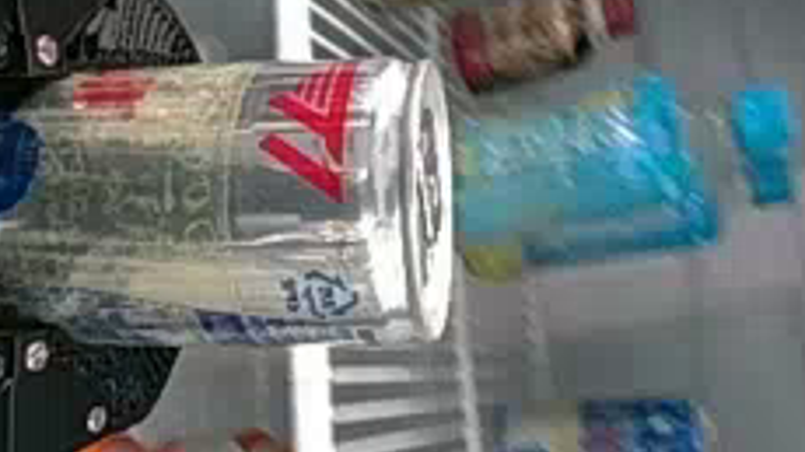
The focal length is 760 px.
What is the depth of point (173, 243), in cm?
13.1
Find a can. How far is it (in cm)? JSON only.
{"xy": [197, 204], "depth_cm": 12.9}
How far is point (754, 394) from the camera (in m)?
0.562
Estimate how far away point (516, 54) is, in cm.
52.9
